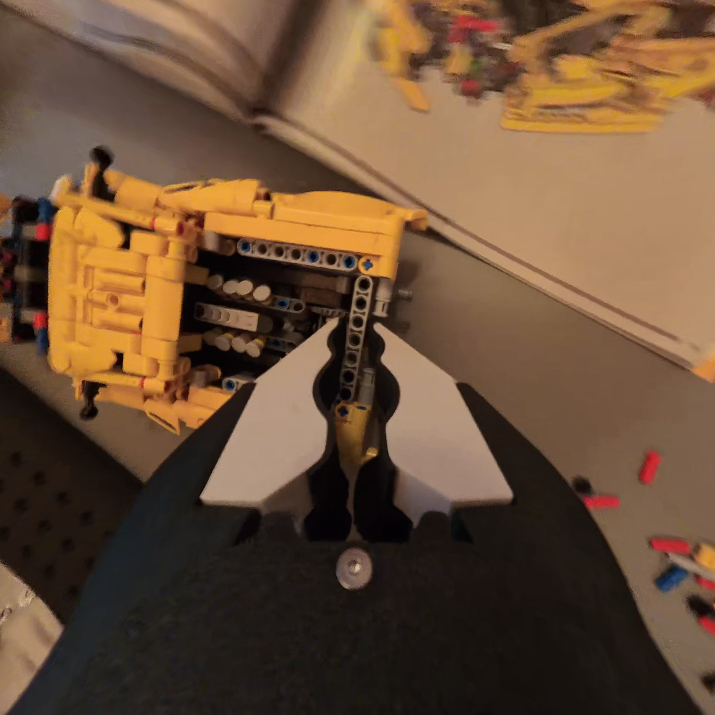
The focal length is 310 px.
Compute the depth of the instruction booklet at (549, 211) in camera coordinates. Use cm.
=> 14.8
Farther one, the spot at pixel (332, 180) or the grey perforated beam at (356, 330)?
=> spot at pixel (332, 180)
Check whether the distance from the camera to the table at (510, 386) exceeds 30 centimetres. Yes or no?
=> no
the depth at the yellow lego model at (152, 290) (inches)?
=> 4.8
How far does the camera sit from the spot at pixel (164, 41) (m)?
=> 0.149
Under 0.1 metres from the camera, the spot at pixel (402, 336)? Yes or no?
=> no
